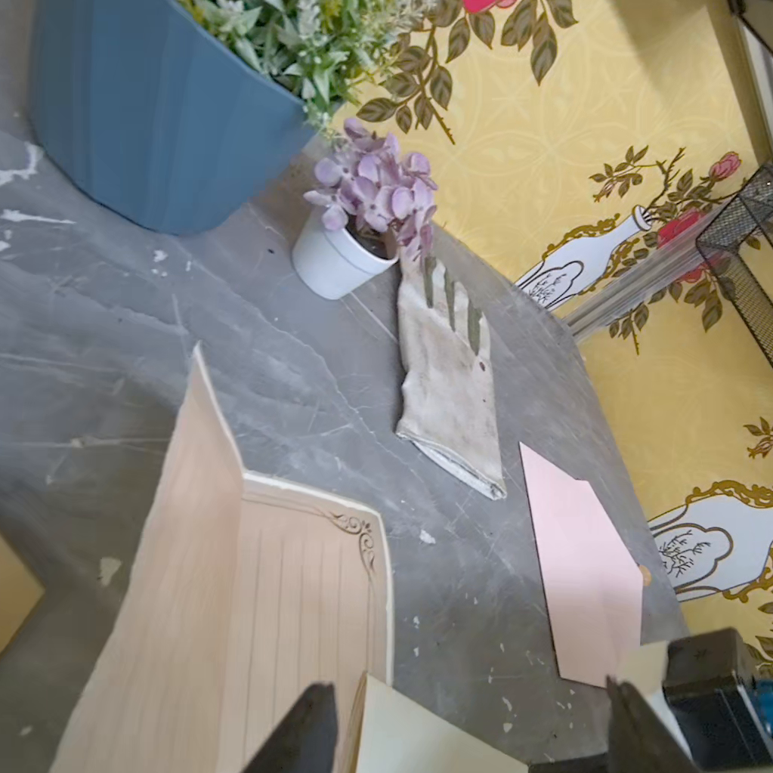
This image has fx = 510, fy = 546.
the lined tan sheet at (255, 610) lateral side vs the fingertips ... Left.
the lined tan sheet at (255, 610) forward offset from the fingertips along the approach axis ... 0.117 metres.
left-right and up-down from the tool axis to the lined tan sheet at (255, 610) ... Left 0.100 metres and down 0.096 metres.
